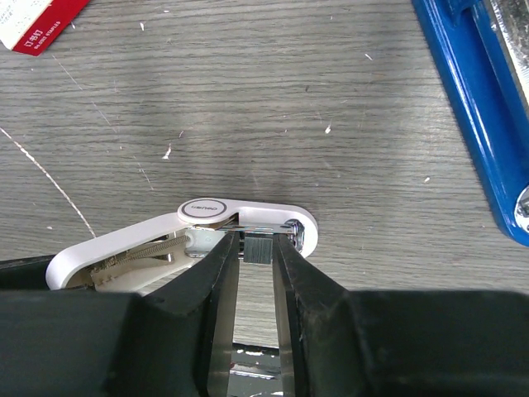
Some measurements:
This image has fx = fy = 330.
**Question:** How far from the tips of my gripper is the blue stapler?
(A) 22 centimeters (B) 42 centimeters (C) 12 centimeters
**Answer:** C

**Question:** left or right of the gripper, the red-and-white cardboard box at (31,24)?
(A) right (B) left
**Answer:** B

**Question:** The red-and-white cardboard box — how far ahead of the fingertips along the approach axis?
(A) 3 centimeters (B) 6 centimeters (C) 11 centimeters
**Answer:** B

